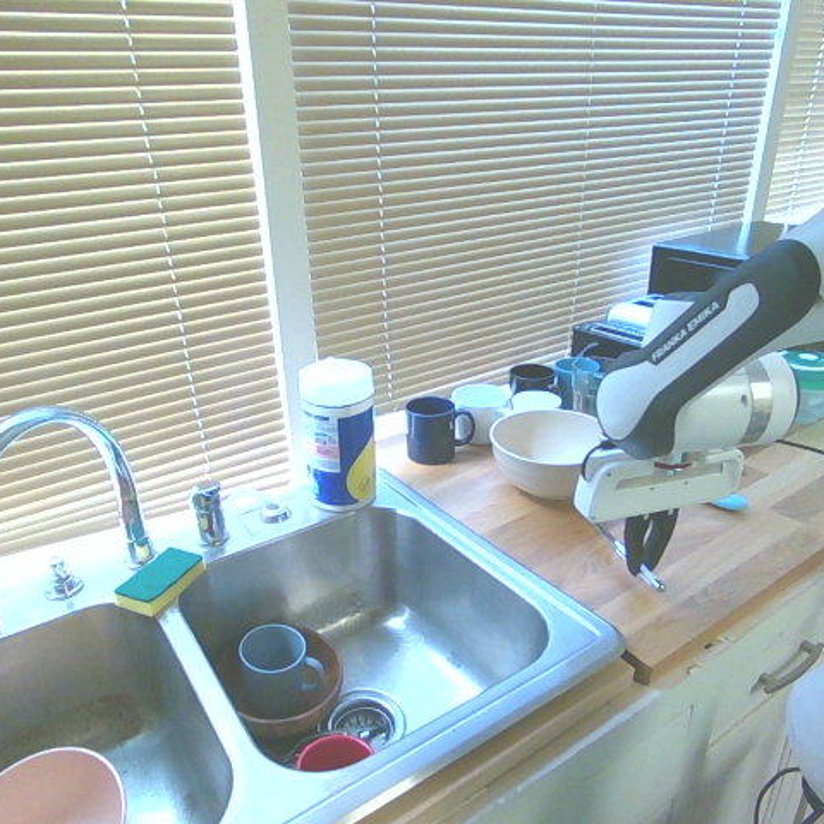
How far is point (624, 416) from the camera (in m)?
0.611
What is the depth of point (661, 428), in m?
0.588
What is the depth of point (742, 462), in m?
0.778
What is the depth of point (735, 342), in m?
0.500
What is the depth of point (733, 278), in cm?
50.1
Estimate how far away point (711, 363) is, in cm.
52.2
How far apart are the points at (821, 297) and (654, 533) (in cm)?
44.0
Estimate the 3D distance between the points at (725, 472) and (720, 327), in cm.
34.0
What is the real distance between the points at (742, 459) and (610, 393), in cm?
26.2
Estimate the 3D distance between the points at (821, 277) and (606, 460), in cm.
33.2
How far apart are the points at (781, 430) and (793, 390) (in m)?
0.038
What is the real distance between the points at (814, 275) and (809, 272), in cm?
0.4
